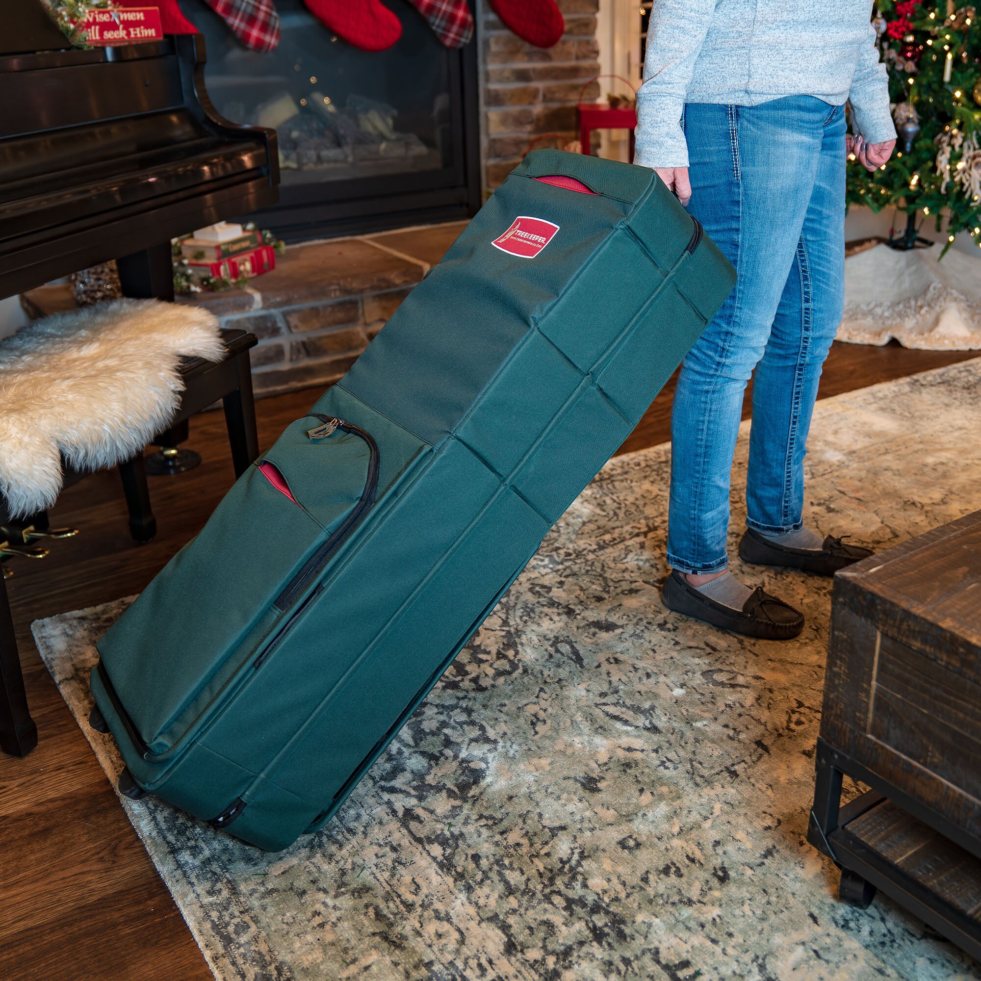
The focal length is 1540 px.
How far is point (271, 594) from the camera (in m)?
2.185
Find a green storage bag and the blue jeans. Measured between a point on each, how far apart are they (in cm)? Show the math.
Green storage bag: pixel (405, 498), depth ~ 218.9 cm
Blue jeans: pixel (758, 319), depth ~ 260.7 cm
Offset across the image ~ 65.0 cm
Depth offset = 260.7 - 218.9 = 41.8 cm
Straight-line distance = sqrt(offset across the image**2 + depth offset**2) = sqrt(65.0**2 + 41.8**2) = 77.3 cm
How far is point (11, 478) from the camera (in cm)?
242.2
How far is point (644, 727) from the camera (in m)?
2.525
